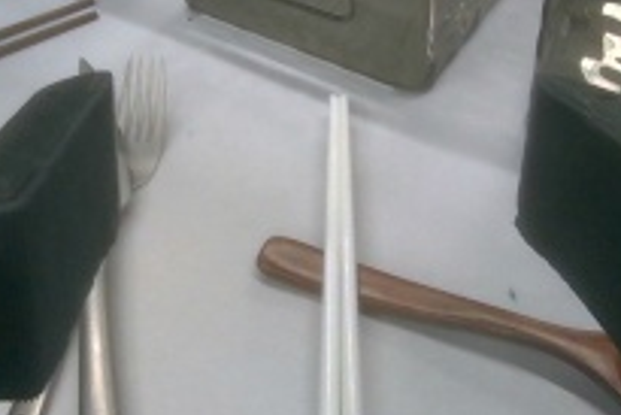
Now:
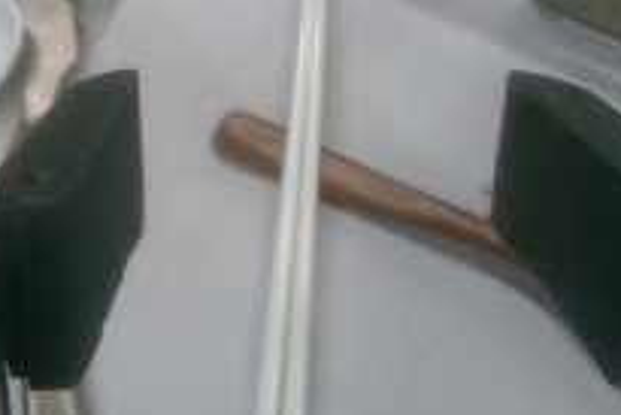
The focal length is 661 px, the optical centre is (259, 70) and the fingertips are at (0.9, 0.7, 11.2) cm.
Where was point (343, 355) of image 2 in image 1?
out of view
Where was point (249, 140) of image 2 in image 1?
[290, 263]
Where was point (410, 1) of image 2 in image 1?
[423, 139]
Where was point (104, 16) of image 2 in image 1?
[152, 166]
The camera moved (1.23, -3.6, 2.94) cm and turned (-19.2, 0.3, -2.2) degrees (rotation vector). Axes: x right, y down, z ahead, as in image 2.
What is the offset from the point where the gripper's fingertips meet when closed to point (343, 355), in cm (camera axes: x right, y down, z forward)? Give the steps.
In image 1: out of view, so can't triangulate
Depth by eye ≈ 18.9 cm
Right of the camera = (x − centre x) × depth / focal length = (343 − 259) × 18.9 / 661 = 2.4 cm
Down from the camera = (y − centre y) × depth / focal length = (355 − 70) × 18.9 / 661 = 8.1 cm
Offset = (right, down, depth) − fingertips = (2.4, 8.1, 18.9) − (0.9, 0.7, 11.2) = (1.5, 7.4, 7.7) cm
Between the fingers? no
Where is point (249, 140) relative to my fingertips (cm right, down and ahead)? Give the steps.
In image 1: (290, 263)
Lens distortion: small
Without the rotation = (290, 263) rotated by (19.2, -0.3, 2.2) degrees = (282, 37)
Disparity in y = 37 − 140 = -103 px
Pixels from centre = 37 − 70 = -33 px
Depth = (focal length × move down − pixels from centre × move ahead) / disparity = (661 × (-3.6) − (-33) × 2.94) / (-103) = (-2379.6 − (-97.02)) / (-103) = -2282.58 / (-103) = 22.2 cm
Right of the camera = (x − centre x) × depth / focal length = (249 − 259) × 22.2 / 661 = -0.3 cm
Down from the camera = (y − centre y) × depth / focal length = (140 − 70) × 22.2 / 661 = 2.4 cm
Offset = (right, down, depth) − fingertips = (-0.3, 2.4, 22.2) − (0.9, 0.7, 11.2) = (-1.2, 1.7, 11.0) cm
Between the fingers? no
